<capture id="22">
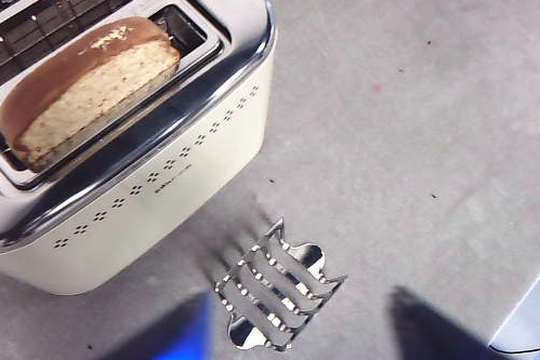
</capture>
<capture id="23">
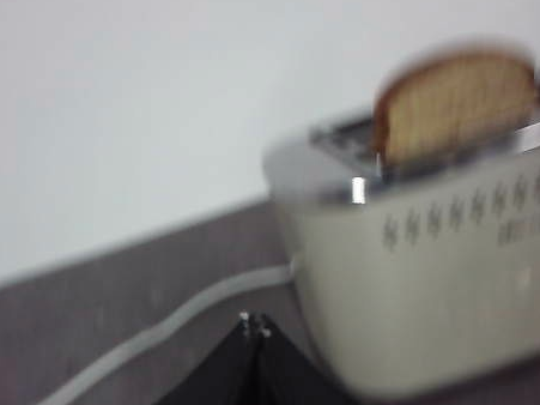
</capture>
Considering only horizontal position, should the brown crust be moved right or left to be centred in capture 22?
Right.
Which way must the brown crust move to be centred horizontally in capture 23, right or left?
Left.
